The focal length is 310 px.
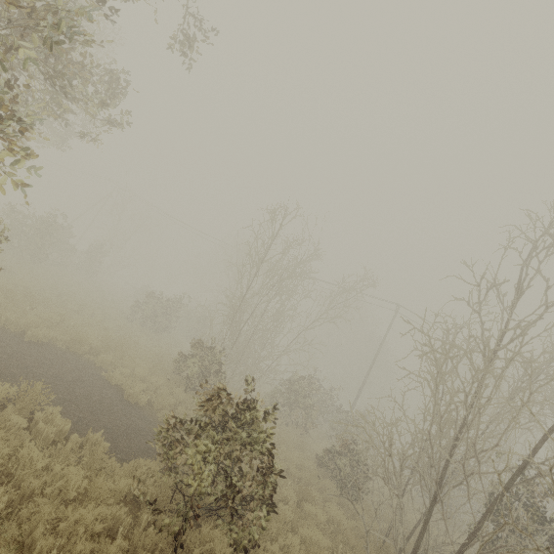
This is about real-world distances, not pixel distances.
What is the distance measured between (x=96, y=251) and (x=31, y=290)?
1775 centimetres

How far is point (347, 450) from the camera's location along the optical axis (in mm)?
12681

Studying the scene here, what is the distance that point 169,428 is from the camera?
245 inches

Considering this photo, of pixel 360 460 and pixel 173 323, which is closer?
pixel 360 460

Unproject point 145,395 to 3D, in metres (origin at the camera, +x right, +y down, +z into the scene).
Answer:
(-4.76, 4.26, 11.51)

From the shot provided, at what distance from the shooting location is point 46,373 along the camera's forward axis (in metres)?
9.00

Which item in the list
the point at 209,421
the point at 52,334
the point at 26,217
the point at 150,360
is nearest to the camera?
the point at 209,421

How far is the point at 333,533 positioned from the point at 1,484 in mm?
7741

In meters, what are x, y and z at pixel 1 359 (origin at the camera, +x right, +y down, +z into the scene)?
(-7.27, 2.16, 8.36)

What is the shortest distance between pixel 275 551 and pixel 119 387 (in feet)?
23.5

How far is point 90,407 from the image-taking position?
338 inches

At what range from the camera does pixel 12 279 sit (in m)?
14.1

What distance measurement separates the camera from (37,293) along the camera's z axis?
15.2 m

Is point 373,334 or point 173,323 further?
point 373,334

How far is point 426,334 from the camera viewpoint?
7890 millimetres

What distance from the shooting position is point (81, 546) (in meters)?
4.15

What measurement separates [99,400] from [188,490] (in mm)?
4187

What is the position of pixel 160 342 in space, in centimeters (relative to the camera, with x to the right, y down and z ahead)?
(-725, 407, 1973)

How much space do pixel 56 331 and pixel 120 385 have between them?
336 cm

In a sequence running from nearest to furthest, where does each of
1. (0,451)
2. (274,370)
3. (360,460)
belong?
(0,451) → (360,460) → (274,370)

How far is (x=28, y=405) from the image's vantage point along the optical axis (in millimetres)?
6582
